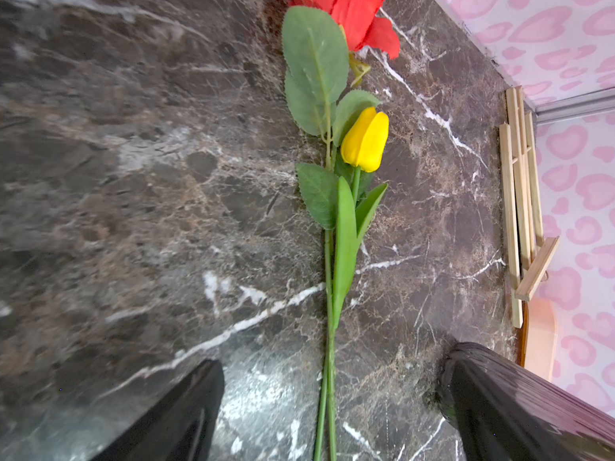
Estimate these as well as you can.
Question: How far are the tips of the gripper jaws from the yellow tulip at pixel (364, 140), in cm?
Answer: 15.0 cm away.

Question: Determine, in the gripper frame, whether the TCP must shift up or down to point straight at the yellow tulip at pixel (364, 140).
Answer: Move up.

